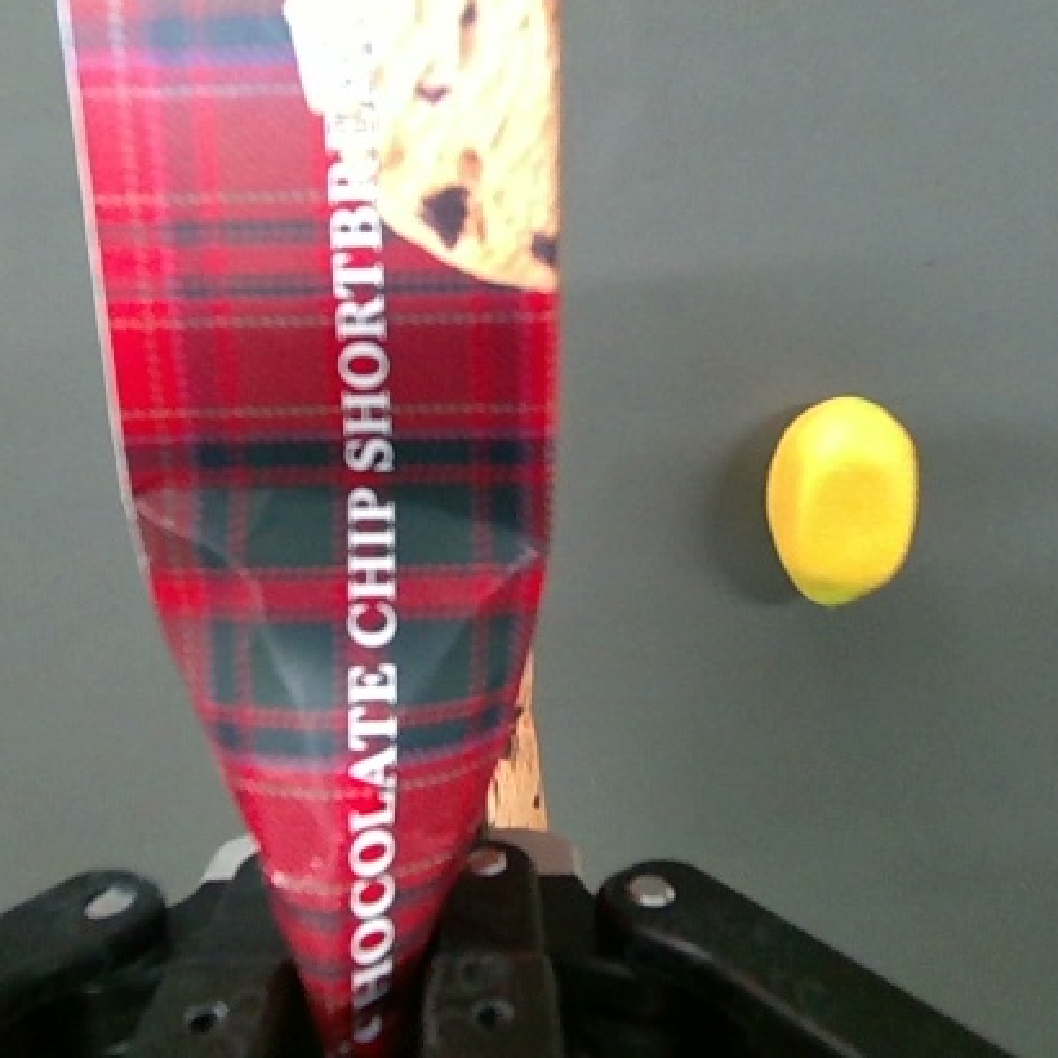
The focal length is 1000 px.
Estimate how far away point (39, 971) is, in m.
0.097
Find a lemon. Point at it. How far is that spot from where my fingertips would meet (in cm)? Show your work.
Where the fingertips would meet: pixel (400, 773), depth: about 16.3 cm
Lemon: pixel (842, 483), depth: about 35.8 cm
Forward = object depth - fingertip depth = 35.8 - 16.3 = 19.5 cm
Right of the fingertips: about 14.4 cm
Down from the fingertips: about -4.1 cm
Straight-line distance = sqrt(forward^2 + right^2 + down^2) = sqrt(19.5^2 + 14.4^2 + (-4.1)^2) = 24.6 cm
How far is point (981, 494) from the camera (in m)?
0.405
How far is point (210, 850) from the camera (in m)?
0.467
